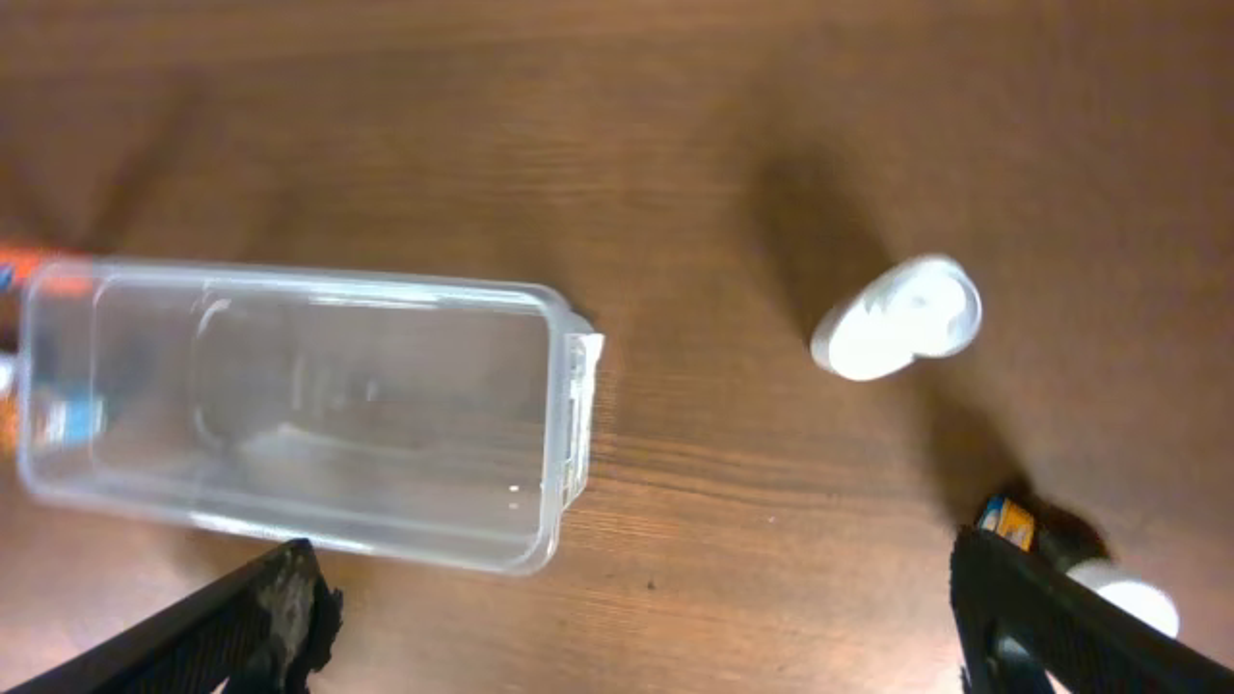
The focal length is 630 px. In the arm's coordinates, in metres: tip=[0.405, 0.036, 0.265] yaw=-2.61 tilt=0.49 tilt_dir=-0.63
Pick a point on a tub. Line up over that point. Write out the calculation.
Tub: pixel (558, 307)
Going straight down, the gripper lands at: (711, 416)
Offset right in the image ≈ -0.063 m
Offset up in the image ≈ 0.055 m
Image right, in the arm's axes = (cos(yaw), sin(yaw)) = (cos(-2.61), sin(-2.61)) = (-0.862, -0.507)
Image up, in the arm's axes = (-sin(yaw), cos(yaw)) = (0.507, -0.862)
Move = offset right × image right + offset up × image up = -0.063 × (-0.862, -0.507) + 0.055 × (0.507, -0.862) = (0.082, -0.015) m
Target = tip + move = (0.405, 0.036) + (0.082, -0.015) = (0.487, 0.021) m
Distance to move = √(0.082² + (-0.015)²) = 0.083 m
Already lined up (within 0.02 m)? 0.083 ≥ 0.02, so no
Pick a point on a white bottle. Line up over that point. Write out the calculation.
White bottle: pixel (897, 320)
Going straight down, the gripper lands at: (711, 416)
Offset right in the image ≈ 0.075 m
Offset up in the image ≈ 0.048 m
Image right, in the arm's axes = (cos(yaw), sin(yaw)) = (cos(-2.61), sin(-2.61)) = (-0.862, -0.507)
Image up, in the arm's axes = (-sin(yaw), cos(yaw)) = (0.507, -0.862)
Move = offset right × image right + offset up × image up = 0.075 × (-0.862, -0.507) + 0.048 × (0.507, -0.862) = (-0.040, -0.079) m
Target = tip + move = (0.405, 0.036) + (-0.040, -0.079) = (0.365, -0.043) m
Distance to move = √((-0.040)² + (-0.079)²) = 0.089 m
Already lined up (within 0.02 m)? 0.089 ≥ 0.02, so no
